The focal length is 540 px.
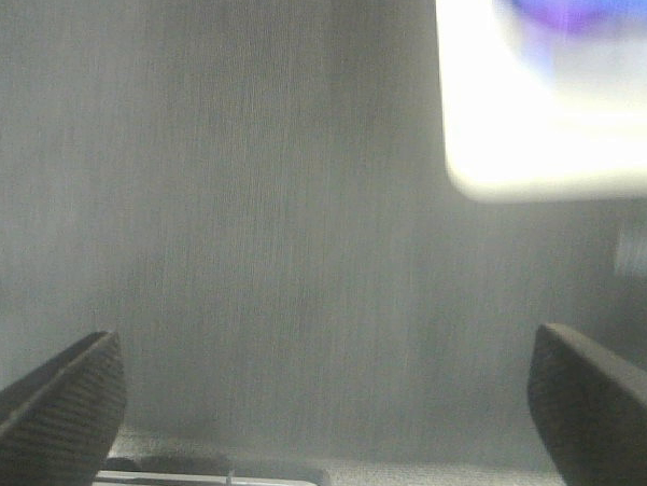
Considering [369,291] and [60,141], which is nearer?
[369,291]

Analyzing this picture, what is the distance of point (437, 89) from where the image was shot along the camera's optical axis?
0.410 m

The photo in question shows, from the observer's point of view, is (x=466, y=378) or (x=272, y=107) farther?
(x=272, y=107)

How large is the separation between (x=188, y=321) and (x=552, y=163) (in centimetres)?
28.7

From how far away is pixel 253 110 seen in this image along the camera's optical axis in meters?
0.430

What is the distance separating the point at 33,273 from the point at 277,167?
0.210 meters

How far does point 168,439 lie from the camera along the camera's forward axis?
389 mm

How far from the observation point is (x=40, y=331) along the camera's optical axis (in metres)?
0.420

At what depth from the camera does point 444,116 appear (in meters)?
0.405

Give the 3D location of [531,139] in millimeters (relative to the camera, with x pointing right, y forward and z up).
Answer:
(149, 387, 74)

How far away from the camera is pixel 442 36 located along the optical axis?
41.8 cm

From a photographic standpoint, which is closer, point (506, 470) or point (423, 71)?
point (506, 470)

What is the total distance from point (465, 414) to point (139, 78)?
0.365m

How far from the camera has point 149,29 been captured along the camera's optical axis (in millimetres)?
459

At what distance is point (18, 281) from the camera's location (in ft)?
1.415

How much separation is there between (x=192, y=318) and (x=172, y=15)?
25.8cm

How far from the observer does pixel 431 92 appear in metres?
0.410

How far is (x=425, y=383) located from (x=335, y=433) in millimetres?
71

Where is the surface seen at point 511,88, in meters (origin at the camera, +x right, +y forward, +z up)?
(0.139, 0.397, 0.114)

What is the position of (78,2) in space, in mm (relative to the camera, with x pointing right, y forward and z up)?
(-217, 475, 213)

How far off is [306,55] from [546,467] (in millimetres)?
342
